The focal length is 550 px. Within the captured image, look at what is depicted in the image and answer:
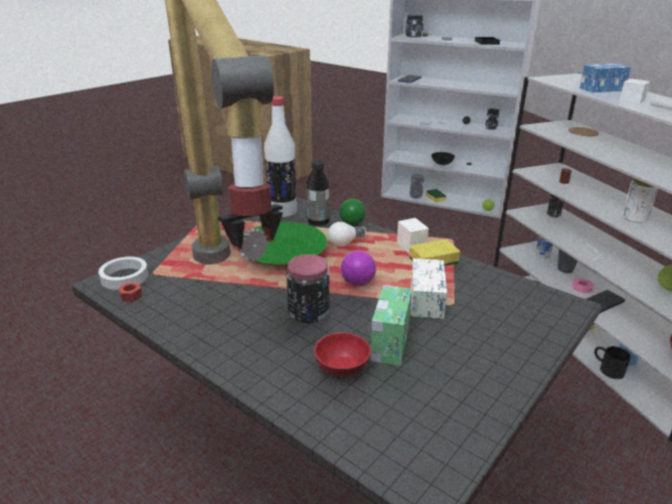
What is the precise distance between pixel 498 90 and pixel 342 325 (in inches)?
78.72

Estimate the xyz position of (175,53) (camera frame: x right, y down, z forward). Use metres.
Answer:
(-0.306, -0.379, 1.047)

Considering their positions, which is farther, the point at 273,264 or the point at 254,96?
the point at 273,264

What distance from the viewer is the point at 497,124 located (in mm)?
2774

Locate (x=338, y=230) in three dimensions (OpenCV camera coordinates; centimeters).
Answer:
(0.6, -5.0, 126.1)

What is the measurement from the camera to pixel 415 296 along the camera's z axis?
1027mm

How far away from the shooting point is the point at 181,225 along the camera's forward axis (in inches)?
109.34

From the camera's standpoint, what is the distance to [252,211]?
0.767 metres

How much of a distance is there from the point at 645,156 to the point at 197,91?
53.84 inches

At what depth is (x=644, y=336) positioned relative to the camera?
170.9cm

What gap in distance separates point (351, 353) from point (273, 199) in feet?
1.962

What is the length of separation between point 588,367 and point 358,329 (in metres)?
1.182

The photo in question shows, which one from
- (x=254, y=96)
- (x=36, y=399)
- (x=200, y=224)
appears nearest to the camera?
(x=254, y=96)

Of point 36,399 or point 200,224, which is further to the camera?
point 36,399

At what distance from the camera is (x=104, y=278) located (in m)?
1.127

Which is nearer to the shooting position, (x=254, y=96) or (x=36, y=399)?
(x=254, y=96)

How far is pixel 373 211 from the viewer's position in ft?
9.627

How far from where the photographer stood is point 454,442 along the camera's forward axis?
2.581ft

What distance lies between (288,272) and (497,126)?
2113 mm

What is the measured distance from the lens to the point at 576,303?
1094mm

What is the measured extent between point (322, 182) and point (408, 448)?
73.5 centimetres

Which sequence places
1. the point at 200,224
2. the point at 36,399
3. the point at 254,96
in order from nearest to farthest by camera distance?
the point at 254,96
the point at 200,224
the point at 36,399

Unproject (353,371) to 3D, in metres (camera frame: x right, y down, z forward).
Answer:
(0.028, 0.190, 0.876)
